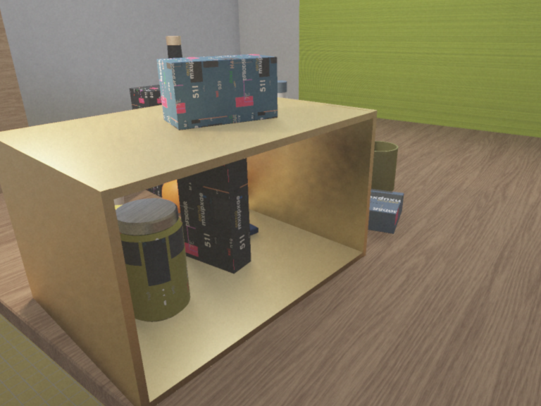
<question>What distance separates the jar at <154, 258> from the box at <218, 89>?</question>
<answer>19.6 cm</answer>
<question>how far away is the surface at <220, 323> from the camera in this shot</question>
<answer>48.0 cm</answer>
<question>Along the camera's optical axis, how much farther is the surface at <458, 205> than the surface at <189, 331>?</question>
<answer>32.2 cm</answer>
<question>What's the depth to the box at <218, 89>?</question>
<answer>46.5 cm</answer>
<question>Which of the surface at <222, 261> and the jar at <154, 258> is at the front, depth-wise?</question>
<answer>The jar at <154, 258></answer>
